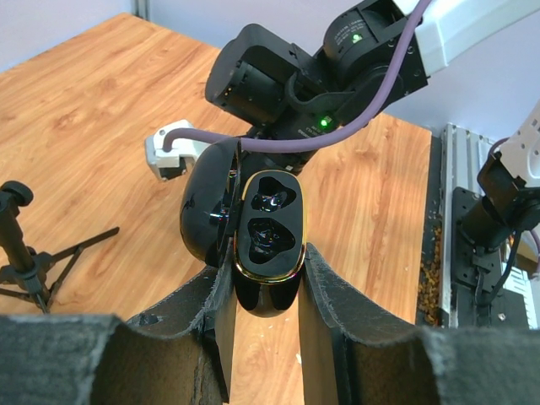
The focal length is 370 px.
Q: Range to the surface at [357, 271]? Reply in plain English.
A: 0.471 meters or so.
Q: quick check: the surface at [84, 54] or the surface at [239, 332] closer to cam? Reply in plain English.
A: Pretty sure it's the surface at [239, 332].
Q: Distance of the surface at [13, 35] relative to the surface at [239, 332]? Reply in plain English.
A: Roughly 0.585 meters.
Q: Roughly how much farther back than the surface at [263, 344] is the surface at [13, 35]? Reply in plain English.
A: Looks like 0.195 meters.
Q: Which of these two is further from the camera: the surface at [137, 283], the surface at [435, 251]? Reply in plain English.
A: Farther: the surface at [435, 251]
